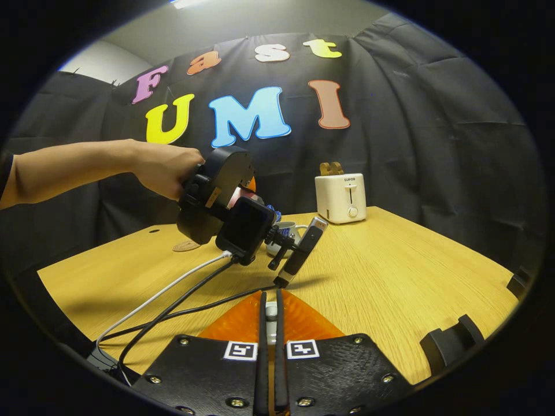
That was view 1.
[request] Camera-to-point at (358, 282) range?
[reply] 0.23 m.
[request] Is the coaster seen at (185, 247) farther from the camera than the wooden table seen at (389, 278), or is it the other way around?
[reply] The coaster.
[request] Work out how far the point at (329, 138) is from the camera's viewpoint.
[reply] 0.71 m.
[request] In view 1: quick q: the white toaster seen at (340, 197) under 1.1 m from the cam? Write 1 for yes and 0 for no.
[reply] 1
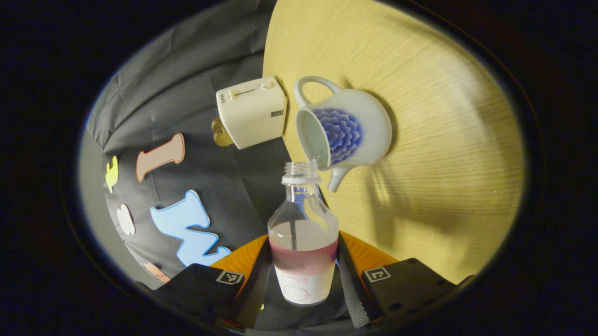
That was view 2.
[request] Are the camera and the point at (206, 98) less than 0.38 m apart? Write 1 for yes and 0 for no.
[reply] 0
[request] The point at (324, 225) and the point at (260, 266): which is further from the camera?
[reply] The point at (324, 225).
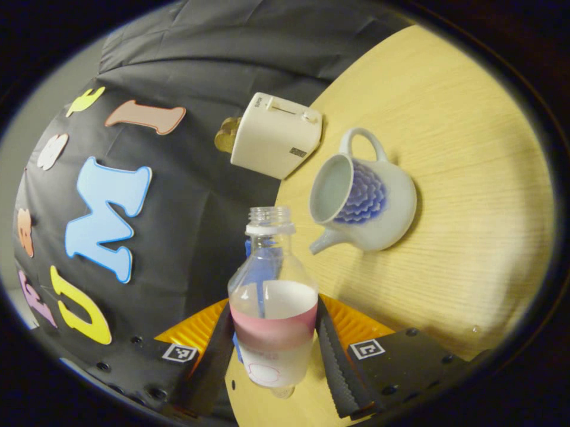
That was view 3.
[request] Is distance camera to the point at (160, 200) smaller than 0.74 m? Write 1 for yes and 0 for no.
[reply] 1
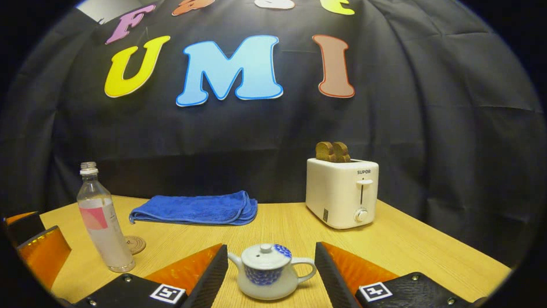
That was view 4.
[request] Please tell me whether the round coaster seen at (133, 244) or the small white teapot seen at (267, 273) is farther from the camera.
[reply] The round coaster.
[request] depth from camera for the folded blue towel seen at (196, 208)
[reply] 0.44 m.
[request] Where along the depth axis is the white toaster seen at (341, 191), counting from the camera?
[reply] 0.35 m.
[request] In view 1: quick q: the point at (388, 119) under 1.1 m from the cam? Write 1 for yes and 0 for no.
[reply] 1
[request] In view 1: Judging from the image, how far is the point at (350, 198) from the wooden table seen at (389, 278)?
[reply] 0.33 m.
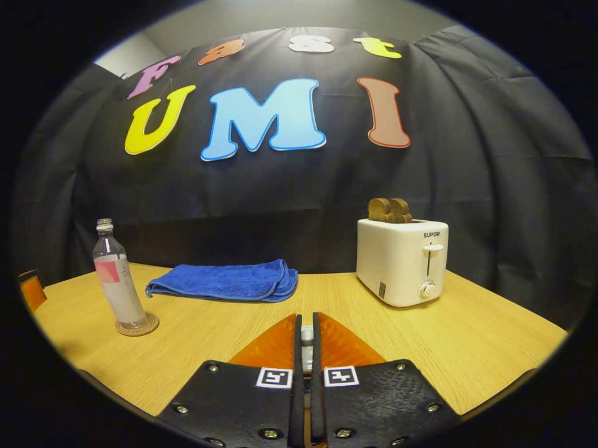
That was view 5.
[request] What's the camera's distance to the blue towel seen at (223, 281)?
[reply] 0.40 m.
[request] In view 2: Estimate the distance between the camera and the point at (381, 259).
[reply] 0.08 m.
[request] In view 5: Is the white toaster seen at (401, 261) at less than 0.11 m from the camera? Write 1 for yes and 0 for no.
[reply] 0
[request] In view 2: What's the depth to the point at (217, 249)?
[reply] 0.41 m.
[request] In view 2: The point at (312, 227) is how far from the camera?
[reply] 0.10 m.
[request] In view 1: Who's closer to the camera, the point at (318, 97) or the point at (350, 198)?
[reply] The point at (350, 198).
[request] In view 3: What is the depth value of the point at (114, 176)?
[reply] 0.38 m.
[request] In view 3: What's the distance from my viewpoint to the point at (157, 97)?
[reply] 0.44 m.
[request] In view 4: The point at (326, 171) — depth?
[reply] 0.39 m.
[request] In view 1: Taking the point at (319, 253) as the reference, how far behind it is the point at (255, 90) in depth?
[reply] 0.35 m.
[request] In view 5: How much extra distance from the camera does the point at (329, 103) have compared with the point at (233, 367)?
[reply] 0.42 m.
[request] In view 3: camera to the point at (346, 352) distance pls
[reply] 0.06 m.
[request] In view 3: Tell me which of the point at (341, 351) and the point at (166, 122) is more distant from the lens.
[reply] The point at (166, 122).
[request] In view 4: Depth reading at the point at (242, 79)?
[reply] 0.55 m.
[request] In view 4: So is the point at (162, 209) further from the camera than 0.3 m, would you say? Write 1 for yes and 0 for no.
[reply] 1
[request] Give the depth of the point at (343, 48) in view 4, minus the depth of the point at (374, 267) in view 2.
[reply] 0.53 m.
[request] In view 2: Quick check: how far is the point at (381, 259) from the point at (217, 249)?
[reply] 0.56 m.
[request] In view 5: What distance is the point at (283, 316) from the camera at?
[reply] 0.30 m.
